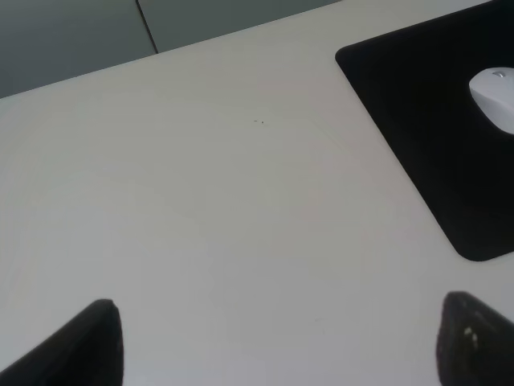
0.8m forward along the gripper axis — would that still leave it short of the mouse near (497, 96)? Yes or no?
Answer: No
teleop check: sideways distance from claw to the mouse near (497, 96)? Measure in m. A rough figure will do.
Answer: 0.22m right
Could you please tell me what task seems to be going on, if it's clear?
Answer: No clear task is visible
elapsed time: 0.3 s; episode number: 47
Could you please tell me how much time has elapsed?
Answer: The elapsed time is 0.3 s.
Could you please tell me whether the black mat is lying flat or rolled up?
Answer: The black mat is lying flat.
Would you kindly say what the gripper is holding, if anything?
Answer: Nothing
